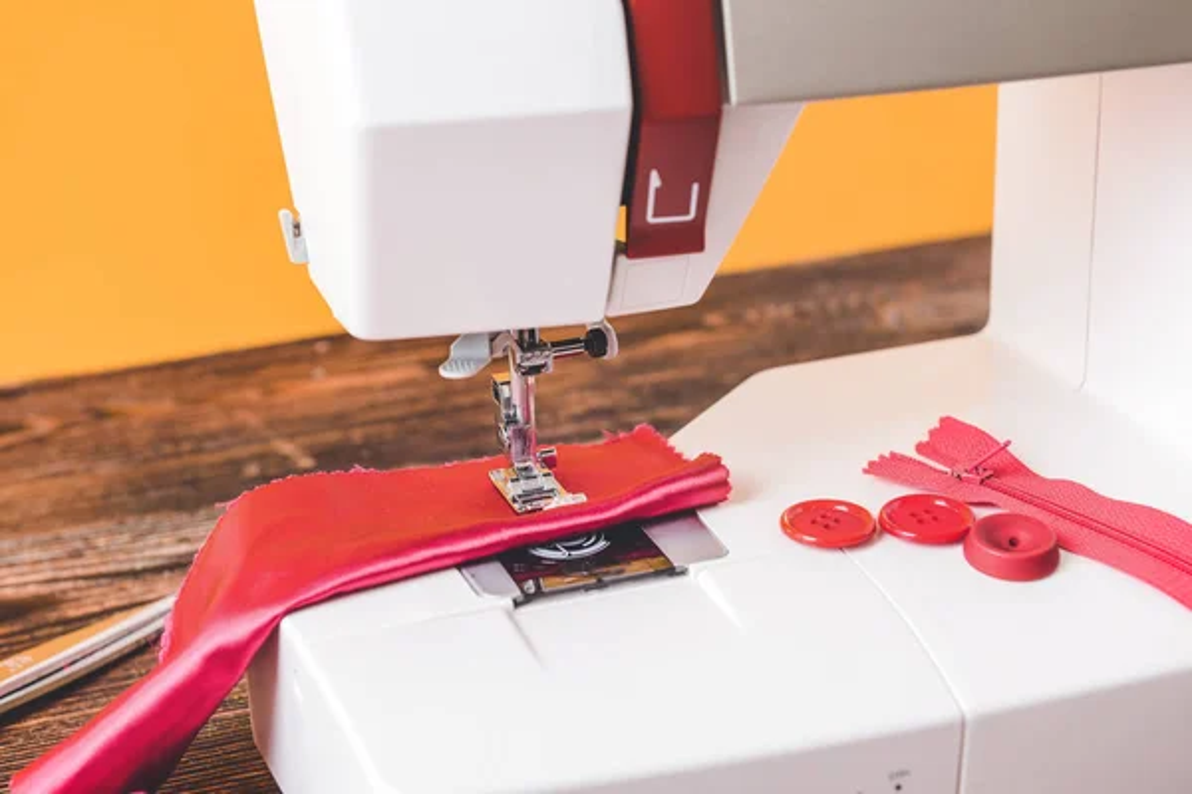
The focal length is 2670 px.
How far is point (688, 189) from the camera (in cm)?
62.9
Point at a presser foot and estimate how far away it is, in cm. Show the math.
Position in the image: (533, 487)
Opposite edges: (489, 475), (587, 499)
Apparent size = √((587 - 489)² + (499 - 475)²) = 101 px
Actual size ≈ 2.6 cm
Depth = focal length × actual size / apparent size = 2670 × 2.6 / 101 = 68.7 cm
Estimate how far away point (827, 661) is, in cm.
62.5
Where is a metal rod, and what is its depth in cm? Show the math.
Position in the image: (523, 403)
Opposite edges: (521, 332), (523, 463)
Apparent size = √((523 - 521)² + (463 - 332)²) = 131 px
Actual size ≈ 3.3 cm
Depth = focal length × actual size / apparent size = 2670 × 3.3 / 131 = 67.3 cm
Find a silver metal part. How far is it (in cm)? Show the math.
Position in the image: (662, 532)
Opposite edges: (467, 582), (714, 534)
Apparent size = √((714 - 467)² + (582 - 534)²) = 252 px
Actual size ≈ 6.3 cm
Depth = focal length × actual size / apparent size = 2670 × 6.3 / 252 = 66.8 cm
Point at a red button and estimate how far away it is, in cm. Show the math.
Position in the image: (1012, 548)
Opposite edges: (964, 542), (1057, 554)
Apparent size = √((1057 - 964)² + (554 - 542)²) = 94 px
Actual size ≈ 2.3 cm
Depth = focal length × actual size / apparent size = 2670 × 2.3 / 94 = 65.3 cm
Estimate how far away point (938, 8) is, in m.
0.621
